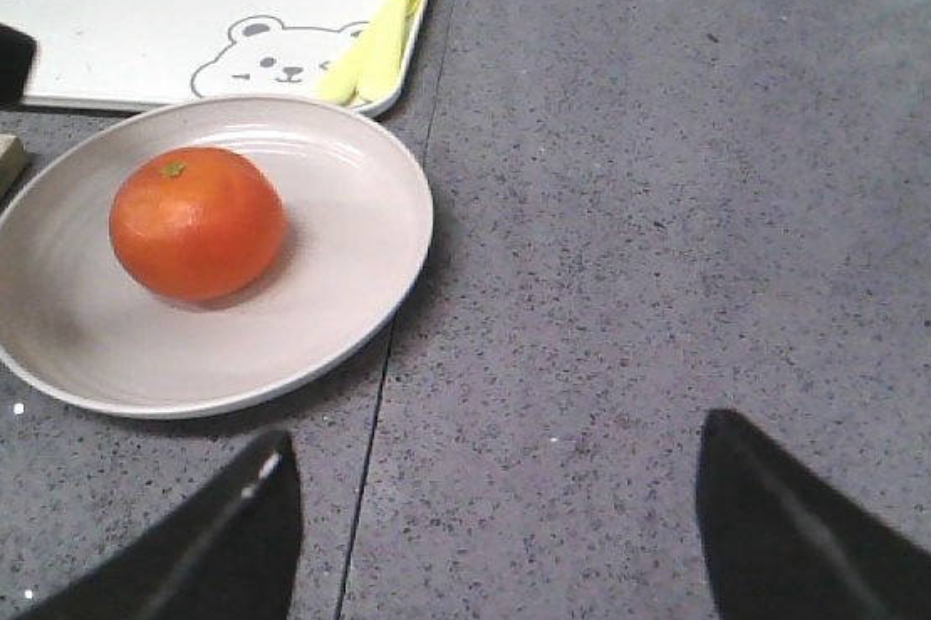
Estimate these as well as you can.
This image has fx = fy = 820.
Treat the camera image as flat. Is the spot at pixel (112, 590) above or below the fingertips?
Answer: below
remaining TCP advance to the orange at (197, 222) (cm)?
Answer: 23.5 centimeters
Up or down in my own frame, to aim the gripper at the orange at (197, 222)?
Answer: down
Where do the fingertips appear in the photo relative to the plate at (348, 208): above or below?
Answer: below
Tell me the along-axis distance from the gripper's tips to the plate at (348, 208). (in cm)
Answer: 30.1 centimeters
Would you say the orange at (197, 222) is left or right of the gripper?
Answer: left
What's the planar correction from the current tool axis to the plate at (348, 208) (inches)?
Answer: left 3.1 inches, down 2.1 inches
